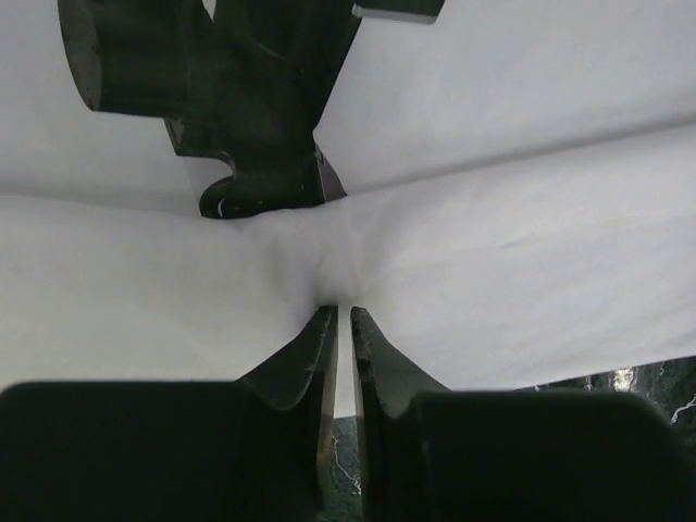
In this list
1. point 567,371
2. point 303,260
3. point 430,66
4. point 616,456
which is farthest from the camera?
point 567,371

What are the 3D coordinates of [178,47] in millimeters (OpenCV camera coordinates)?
(-49, -62, 120)

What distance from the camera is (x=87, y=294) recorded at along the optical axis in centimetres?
15.8

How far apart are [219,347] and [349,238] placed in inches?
2.70

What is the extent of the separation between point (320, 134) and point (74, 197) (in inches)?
3.37

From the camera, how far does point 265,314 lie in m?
0.160

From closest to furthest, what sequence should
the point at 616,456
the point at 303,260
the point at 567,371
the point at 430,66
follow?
the point at 616,456
the point at 430,66
the point at 303,260
the point at 567,371

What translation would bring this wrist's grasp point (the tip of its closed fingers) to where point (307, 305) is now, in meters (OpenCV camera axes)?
(-0.014, -0.004, 0.009)

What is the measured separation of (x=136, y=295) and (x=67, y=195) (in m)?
0.041

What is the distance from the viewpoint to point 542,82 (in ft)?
0.421

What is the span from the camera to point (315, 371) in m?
0.089

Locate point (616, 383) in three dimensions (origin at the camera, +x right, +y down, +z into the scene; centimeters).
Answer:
(11.7, 5.2, 18.4)

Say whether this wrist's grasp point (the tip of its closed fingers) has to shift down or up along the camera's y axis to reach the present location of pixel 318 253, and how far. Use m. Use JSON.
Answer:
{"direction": "up", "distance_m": 0.023}

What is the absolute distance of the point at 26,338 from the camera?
16.5 cm

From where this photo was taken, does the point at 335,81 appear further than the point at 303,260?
No

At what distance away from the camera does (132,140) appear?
13.3 centimetres

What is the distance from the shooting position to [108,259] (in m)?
0.152

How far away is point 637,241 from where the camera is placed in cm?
15.3

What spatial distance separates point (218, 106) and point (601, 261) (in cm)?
14.5

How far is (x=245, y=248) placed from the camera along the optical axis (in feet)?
0.492

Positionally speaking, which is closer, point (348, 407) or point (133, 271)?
point (133, 271)

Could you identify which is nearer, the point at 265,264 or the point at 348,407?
the point at 265,264

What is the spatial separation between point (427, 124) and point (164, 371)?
13.8cm

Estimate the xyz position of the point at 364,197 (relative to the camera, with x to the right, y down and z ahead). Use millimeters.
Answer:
(5, -23, 144)

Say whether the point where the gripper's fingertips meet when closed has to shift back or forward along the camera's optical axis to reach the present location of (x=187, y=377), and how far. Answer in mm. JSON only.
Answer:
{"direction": "forward", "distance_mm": 24}

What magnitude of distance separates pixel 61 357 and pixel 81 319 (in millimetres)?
21

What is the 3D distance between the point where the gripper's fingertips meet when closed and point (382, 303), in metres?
0.020
